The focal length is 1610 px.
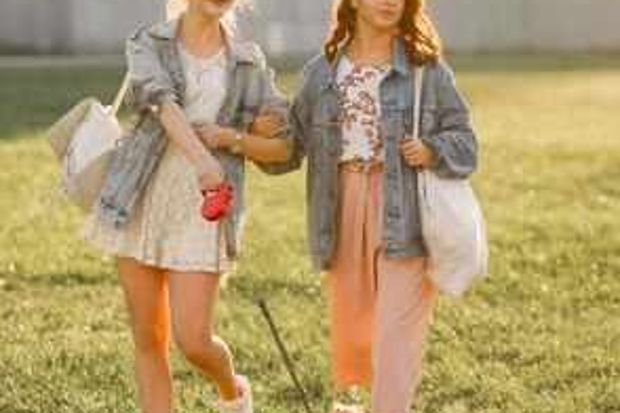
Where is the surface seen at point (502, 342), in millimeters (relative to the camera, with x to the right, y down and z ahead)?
(841, 592, 7106)

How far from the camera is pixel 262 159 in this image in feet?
17.2

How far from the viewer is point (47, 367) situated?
6.70 metres

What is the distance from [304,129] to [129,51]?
25.9 inches

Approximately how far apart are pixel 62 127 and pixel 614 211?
572cm

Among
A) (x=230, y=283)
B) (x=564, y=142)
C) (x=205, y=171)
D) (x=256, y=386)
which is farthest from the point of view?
(x=564, y=142)

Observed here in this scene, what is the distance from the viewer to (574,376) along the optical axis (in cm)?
655

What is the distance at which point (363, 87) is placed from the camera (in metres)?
5.38

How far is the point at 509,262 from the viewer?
8874mm

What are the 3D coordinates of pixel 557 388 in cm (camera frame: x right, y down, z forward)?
(96, 71, 635)

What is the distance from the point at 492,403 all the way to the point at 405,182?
125cm

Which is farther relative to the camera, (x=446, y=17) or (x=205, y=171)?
(x=446, y=17)

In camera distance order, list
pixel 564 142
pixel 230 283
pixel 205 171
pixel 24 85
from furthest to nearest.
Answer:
pixel 24 85
pixel 564 142
pixel 230 283
pixel 205 171

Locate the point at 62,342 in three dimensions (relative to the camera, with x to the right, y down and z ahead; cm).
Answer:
(-109, 60, 710)

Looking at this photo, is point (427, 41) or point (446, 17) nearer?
point (427, 41)

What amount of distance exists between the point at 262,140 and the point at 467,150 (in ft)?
2.22

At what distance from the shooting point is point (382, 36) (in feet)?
17.8

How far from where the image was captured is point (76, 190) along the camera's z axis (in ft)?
17.4

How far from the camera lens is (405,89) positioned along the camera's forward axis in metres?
5.31

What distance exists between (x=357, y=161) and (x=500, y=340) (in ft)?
6.58

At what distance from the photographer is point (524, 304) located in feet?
25.8

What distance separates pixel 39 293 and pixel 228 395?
286 centimetres
